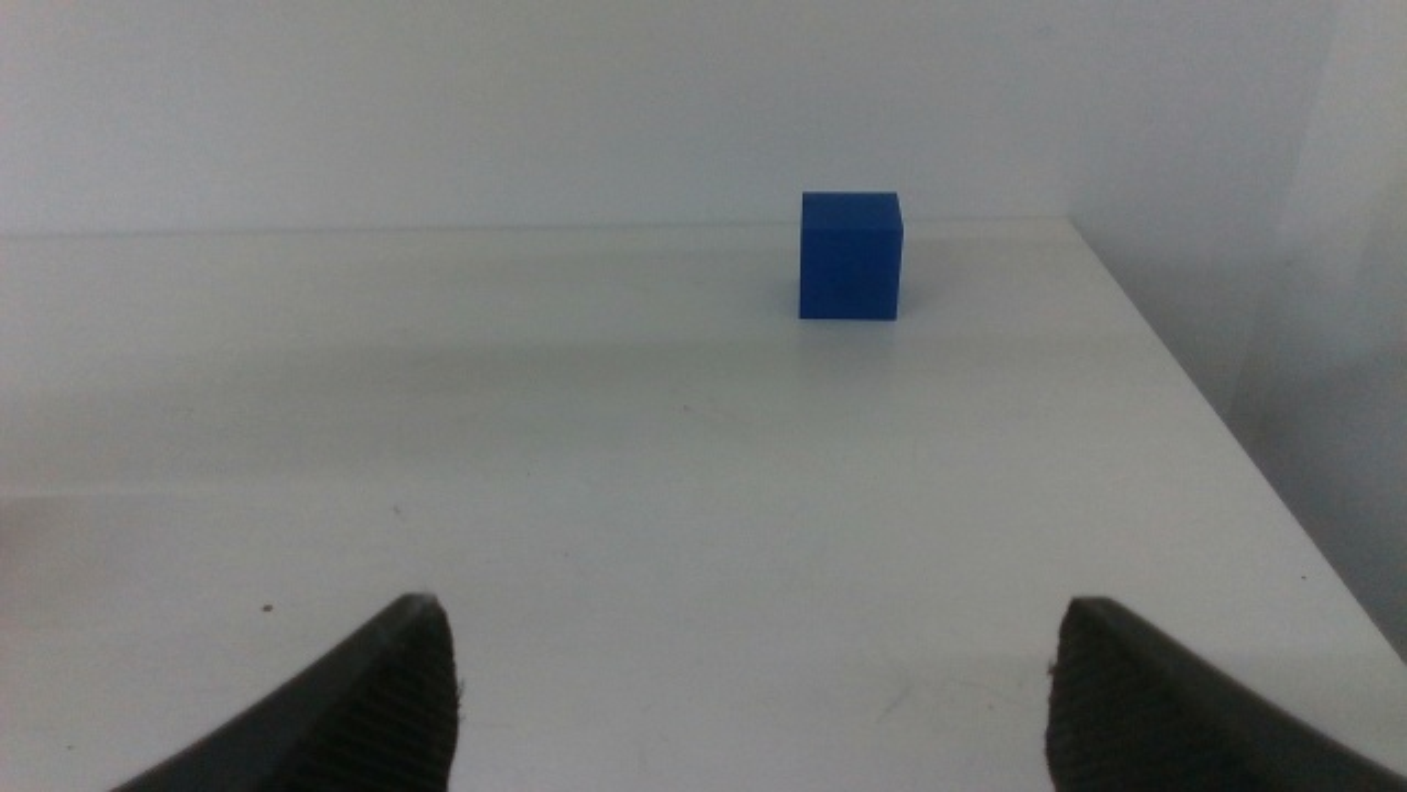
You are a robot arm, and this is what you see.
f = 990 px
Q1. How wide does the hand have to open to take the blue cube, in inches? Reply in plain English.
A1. About 2 inches, judging by the image.

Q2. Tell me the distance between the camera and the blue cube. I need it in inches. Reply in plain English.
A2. It's 19 inches away.

